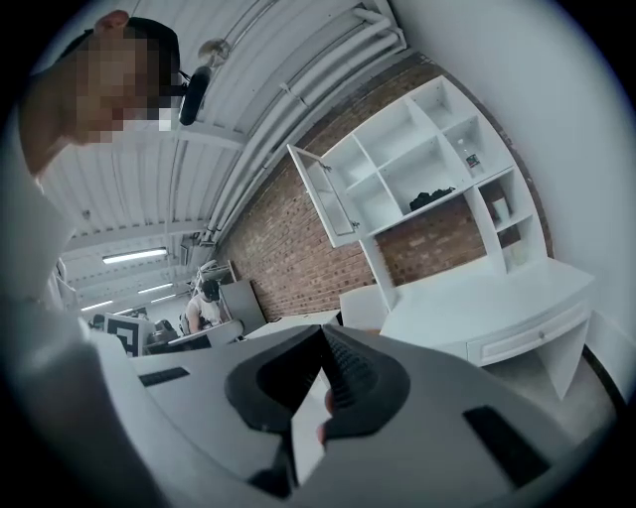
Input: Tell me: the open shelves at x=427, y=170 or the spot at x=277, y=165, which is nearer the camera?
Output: The open shelves at x=427, y=170
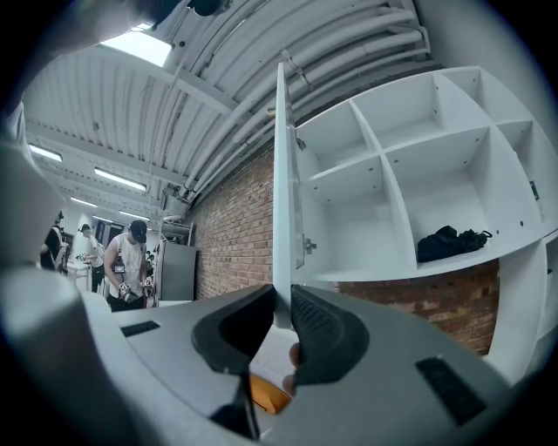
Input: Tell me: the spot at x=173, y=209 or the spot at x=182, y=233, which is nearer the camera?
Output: The spot at x=182, y=233
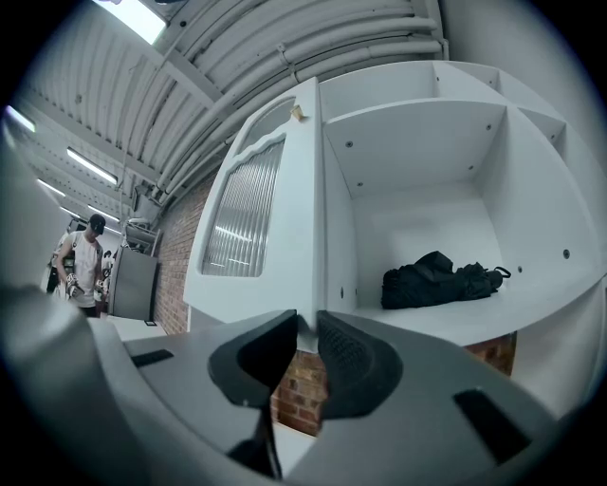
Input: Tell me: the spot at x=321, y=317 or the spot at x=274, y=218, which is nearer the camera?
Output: The spot at x=321, y=317
